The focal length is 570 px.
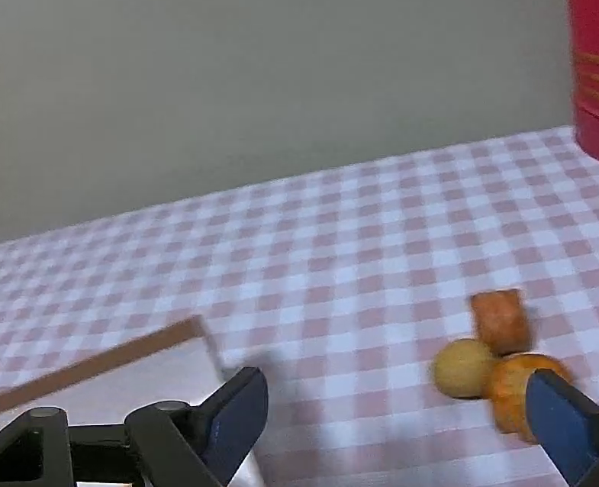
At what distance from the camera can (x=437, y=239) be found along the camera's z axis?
1.113ft

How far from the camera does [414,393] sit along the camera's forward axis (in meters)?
0.240

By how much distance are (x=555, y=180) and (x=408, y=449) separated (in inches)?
9.19

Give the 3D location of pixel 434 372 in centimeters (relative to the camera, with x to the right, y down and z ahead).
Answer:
(5.5, 5.4, 22.6)

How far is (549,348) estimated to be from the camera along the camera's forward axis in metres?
0.236

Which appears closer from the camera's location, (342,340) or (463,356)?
(463,356)

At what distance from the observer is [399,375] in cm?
25.2

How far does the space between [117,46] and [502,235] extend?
36.8cm

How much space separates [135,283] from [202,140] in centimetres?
17.0

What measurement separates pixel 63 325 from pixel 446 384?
270mm

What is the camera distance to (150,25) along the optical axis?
46.4 cm

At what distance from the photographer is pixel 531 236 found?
0.314 metres

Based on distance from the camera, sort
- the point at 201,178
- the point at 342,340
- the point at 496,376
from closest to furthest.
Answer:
the point at 496,376 → the point at 342,340 → the point at 201,178

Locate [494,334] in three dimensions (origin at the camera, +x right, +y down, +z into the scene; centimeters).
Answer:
(8.2, 3.9, 22.9)

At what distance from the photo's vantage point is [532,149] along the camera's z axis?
0.409m

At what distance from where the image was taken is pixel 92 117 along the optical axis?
51.3 centimetres

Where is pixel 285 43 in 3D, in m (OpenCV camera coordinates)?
(-0.016, -0.166, 0.458)

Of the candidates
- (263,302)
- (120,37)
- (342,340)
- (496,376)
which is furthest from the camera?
(120,37)

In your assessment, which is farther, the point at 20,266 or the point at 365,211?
the point at 20,266

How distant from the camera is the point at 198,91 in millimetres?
488

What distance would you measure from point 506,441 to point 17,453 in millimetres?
179

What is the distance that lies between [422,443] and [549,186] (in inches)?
8.60

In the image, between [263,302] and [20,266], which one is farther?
[20,266]
